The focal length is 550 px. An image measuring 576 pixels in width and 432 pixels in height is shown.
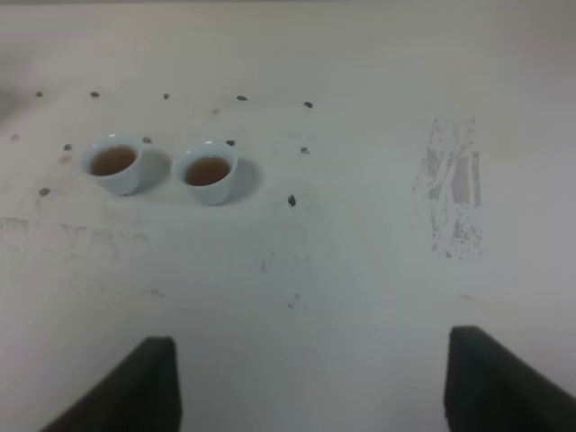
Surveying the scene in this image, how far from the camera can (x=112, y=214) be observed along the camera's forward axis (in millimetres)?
495

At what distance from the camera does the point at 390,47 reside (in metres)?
0.622

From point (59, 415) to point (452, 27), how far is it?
64.2cm

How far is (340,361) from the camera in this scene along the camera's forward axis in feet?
1.274

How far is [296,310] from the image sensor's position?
41.7cm

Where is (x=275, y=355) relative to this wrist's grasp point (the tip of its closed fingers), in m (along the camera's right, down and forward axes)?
(-0.013, 0.070, 0.275)

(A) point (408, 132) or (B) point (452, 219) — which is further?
(A) point (408, 132)

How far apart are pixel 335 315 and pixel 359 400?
6.6 centimetres

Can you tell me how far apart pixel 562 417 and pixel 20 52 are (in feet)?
2.399

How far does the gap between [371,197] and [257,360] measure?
17.7 centimetres

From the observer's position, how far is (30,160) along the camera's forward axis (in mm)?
549

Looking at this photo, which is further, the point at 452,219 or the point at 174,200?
the point at 174,200

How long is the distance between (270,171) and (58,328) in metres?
0.223

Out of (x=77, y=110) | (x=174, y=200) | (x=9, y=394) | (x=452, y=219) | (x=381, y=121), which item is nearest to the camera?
(x=9, y=394)

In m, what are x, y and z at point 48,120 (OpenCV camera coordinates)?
(-0.257, -0.103, 0.588)

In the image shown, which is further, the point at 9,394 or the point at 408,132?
the point at 408,132

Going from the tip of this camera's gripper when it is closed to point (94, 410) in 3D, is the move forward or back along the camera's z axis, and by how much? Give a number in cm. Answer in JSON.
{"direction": "back", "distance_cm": 2.4}

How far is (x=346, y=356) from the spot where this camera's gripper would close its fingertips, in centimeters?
28.1

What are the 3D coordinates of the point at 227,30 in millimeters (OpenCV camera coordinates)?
(-76, -227, 670)

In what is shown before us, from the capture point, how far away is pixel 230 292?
432mm

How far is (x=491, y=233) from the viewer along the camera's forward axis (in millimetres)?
448

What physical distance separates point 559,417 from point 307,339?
31.6cm

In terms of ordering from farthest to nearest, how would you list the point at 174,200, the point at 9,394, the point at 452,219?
1. the point at 174,200
2. the point at 452,219
3. the point at 9,394

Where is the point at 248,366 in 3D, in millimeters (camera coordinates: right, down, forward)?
(-29, 107, 392)

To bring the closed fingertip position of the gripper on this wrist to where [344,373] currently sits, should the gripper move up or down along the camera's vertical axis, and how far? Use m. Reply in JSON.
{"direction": "down", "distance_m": 0.079}

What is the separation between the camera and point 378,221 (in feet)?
1.527

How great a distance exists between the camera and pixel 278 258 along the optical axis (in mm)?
450
